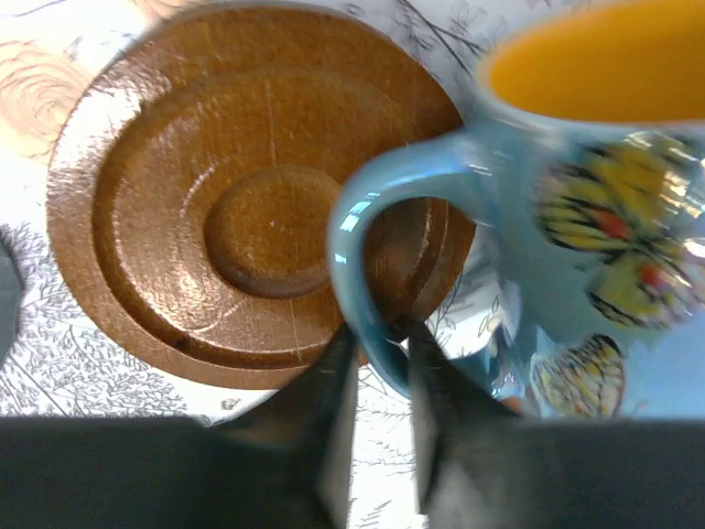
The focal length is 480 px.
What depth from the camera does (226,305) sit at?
140mm

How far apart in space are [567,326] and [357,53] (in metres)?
0.082

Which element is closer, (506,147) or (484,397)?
(484,397)

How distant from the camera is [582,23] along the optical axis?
0.117 metres

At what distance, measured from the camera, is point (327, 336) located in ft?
0.494

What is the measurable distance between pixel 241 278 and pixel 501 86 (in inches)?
3.42

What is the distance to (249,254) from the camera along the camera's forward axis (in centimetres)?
13.3

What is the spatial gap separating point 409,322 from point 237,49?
0.274 ft

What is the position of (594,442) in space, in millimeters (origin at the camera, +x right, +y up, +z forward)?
(16, -12, 31)

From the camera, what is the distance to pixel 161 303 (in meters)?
0.136

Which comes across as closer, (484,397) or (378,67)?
(484,397)

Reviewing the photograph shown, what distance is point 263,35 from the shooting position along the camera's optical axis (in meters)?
0.104

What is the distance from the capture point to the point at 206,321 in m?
0.141

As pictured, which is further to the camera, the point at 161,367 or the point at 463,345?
the point at 463,345

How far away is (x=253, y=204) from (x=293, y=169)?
1.4 cm

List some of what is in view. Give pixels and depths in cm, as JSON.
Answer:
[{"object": "blue mug", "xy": [663, 219], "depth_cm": 9.3}, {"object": "brown coaster", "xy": [243, 219], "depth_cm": 12.7}]

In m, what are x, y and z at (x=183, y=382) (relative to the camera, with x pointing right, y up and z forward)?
(-0.056, -0.039, 0.161)

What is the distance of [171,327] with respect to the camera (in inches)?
5.50
